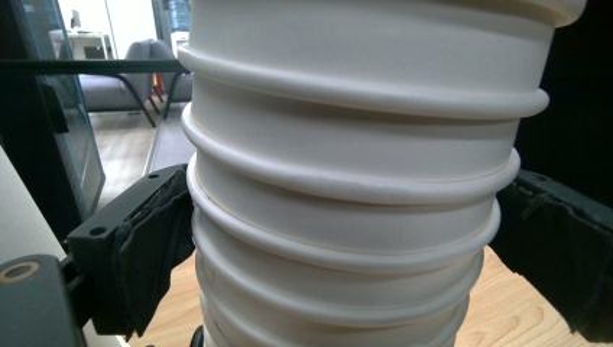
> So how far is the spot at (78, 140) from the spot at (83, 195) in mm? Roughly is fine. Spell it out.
two hundred sixty-three millimetres
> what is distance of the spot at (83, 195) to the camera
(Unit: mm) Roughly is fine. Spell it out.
one thousand three hundred eighty-two millimetres
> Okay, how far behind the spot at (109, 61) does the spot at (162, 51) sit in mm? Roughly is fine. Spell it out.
two thousand three hundred twenty-five millimetres
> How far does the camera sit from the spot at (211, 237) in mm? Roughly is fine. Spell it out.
sixty-four millimetres
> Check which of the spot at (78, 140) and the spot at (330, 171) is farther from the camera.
the spot at (78, 140)
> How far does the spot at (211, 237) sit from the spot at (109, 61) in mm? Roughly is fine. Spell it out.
one thousand seventy-nine millimetres
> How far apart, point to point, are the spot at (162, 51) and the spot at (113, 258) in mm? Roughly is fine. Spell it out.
three thousand seven hundred twenty-six millimetres
